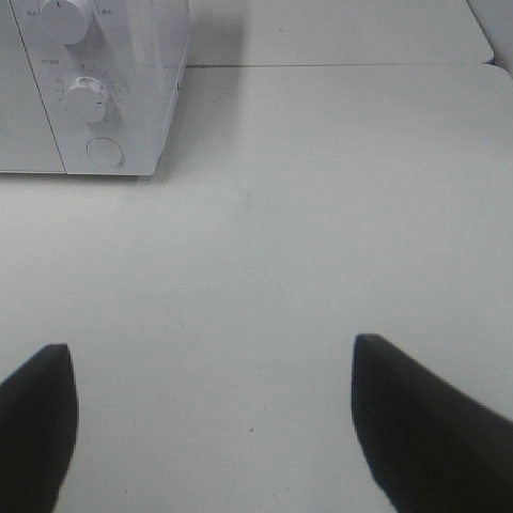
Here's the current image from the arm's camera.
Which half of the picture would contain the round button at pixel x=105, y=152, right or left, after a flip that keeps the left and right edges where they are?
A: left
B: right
A

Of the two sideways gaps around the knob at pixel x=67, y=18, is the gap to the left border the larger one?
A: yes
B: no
B

